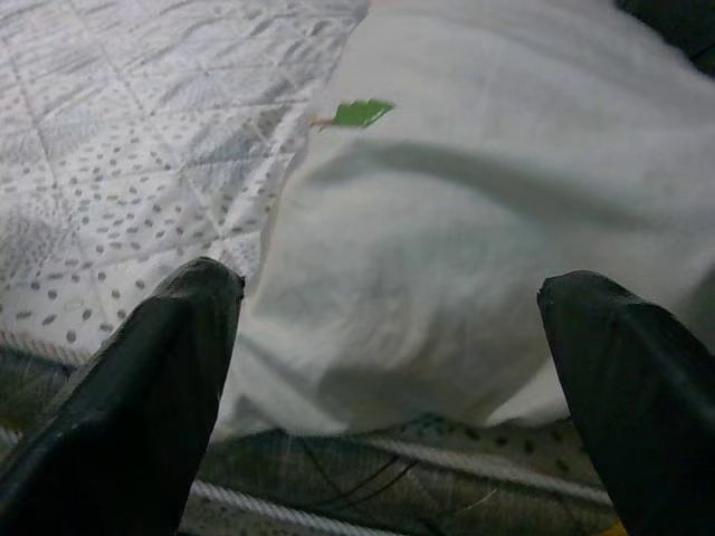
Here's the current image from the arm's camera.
Q1. Please tell me the depth of the point at (x=530, y=476) as seen from the camera. Give it in cm. Digits only.
A1. 25.0

Q2. What's the depth of the point at (x=639, y=195) in this frame? Give it in cm. Digits only.
A2. 18.0

Q3. distance from camera to the point at (x=564, y=381)? Give it in cm. Digits only.
A3. 9.3

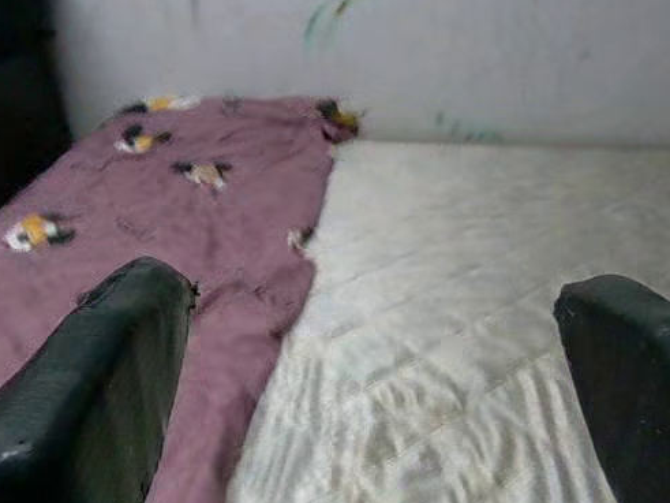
Q4. Please tell me the depth of the point at (x=427, y=450) as seen from the camera. Give it in cm. Digits only.
A4. 57.5

Q5. What's the depth of the point at (x=315, y=131) in this frame? Give it in cm. Digits only.
A5. 130.2

Q6. distance from camera to the point at (x=444, y=476)? Give it in cm. Digits only.
A6. 54.7

